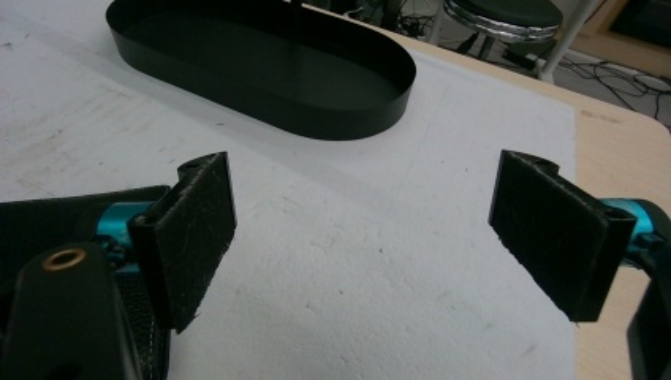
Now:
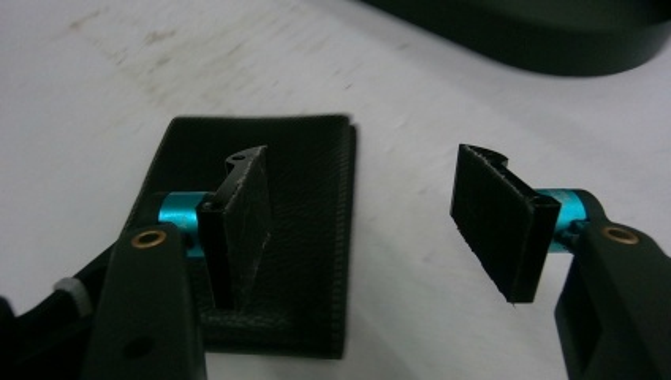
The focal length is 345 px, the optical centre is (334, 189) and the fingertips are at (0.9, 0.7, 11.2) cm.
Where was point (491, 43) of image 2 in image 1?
[285, 120]
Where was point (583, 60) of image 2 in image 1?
[351, 128]
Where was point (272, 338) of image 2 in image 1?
out of view
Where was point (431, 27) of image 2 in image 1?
[241, 109]
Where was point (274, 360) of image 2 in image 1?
out of view
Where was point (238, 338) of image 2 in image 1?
out of view
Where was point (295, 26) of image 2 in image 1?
[120, 110]
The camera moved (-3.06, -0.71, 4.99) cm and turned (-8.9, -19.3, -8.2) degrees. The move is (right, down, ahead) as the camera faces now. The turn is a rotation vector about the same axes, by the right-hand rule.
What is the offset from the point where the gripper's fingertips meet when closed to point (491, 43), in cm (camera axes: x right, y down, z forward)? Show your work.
In image 1: (285, 120)
Lens distortion: small
Corrected for the turn = (285, 120) rotated by (8.9, 19.3, 8.2) degrees = (418, 62)
Shift in x = 418 − 491 = -73 px
Pixels from centre = 418 − 334 = 84 px
Depth = (focal length × move right − pixels from centre × move ahead) ÷ shift = (345 × (-3.06) − 84 × 4.99) ÷ (-73) = (-1055.7 − 419.16) ÷ (-73) = -1474.86 ÷ (-73) = 20.2 cm
Right of the camera = (x − centre x) × depth ÷ focal length = (491 − 334) × 20.2 ÷ 345 = 9.2 cm
Down from the camera = (y − centre y) × depth ÷ focal length = (43 − 189) × 20.2 ÷ 345 = -8.5 cm
From the fingertips = (right, down, depth) − fingertips = (9.2, -8.5, 20.2) − (0.9, 0.7, 11.2) = (8.3, -9.2, 9.0) cm
Between the fingers? no
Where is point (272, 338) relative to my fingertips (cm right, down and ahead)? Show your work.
In image 1: out of view, so can't triangulate
Depth ≈ 12.3 cm
Right of the camera = (x − centre x) × depth ÷ focal length = (272 − 334) × 12.3 ÷ 345 = -2.2 cm
Down from the camera = (y − centre y) × depth ÷ focal length = (338 − 189) × 12.3 ÷ 345 = 5.3 cm
From the fingertips = (right, down, depth) − fingertips = (-2.2, 5.3, 12.3) − (0.9, 0.7, 11.2) = (-3.1, 4.6, 1.1) cm
Between the fingers? no
